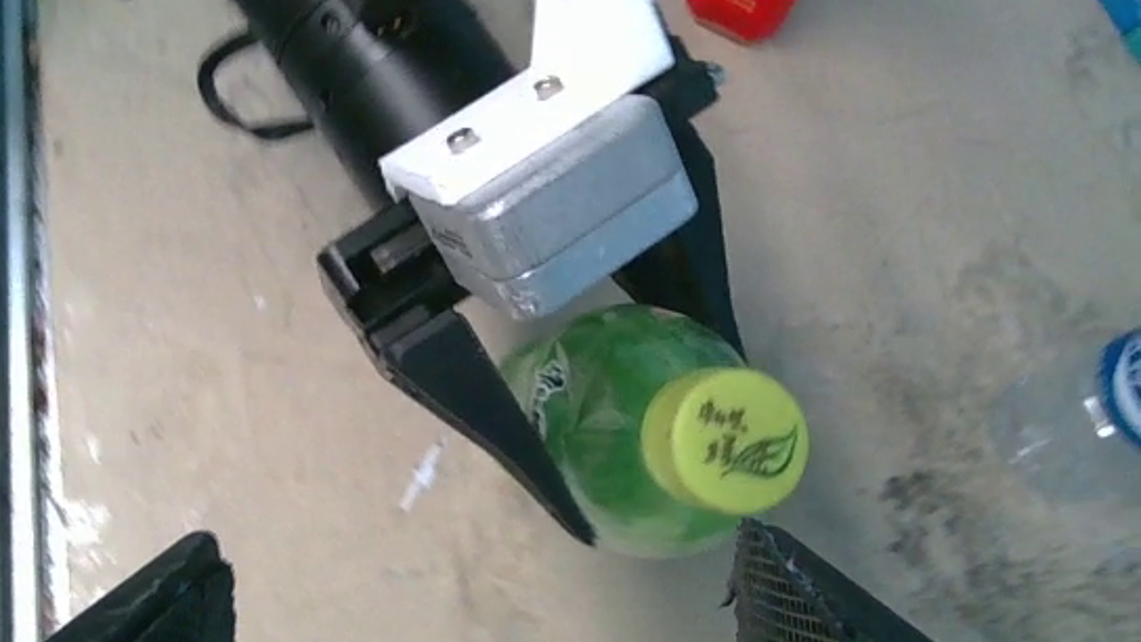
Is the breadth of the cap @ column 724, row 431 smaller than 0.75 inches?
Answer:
Nope
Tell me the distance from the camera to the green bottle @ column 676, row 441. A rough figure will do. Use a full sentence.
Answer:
The camera sees the green bottle @ column 676, row 441 at a depth of 6 inches.
